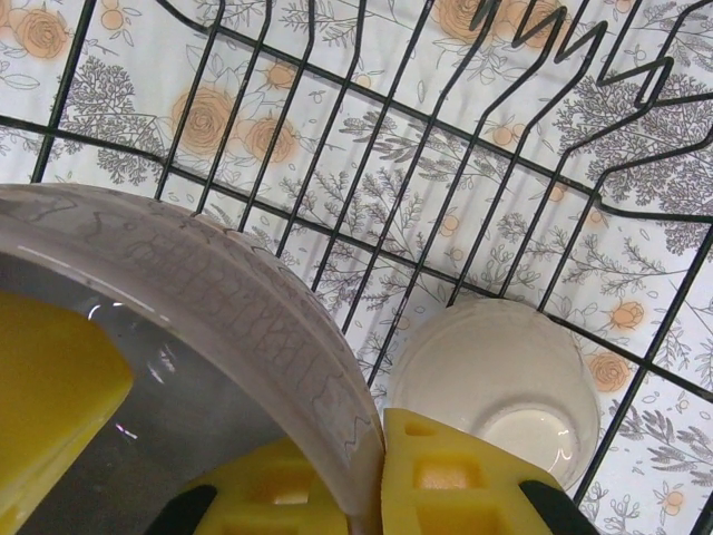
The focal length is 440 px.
Between the spot at pixel (372, 489) and the spot at pixel (368, 219), the object deeper in the scene is the spot at pixel (368, 219).
The distance of the spot at pixel (368, 219) from the spot at pixel (372, 489) is about 21.3 cm.
Of the two, the spot at pixel (196, 235) and the spot at pixel (285, 224), the one nearest the camera is the spot at pixel (196, 235).
The spot at pixel (257, 260) sits 8.2 cm from the camera.
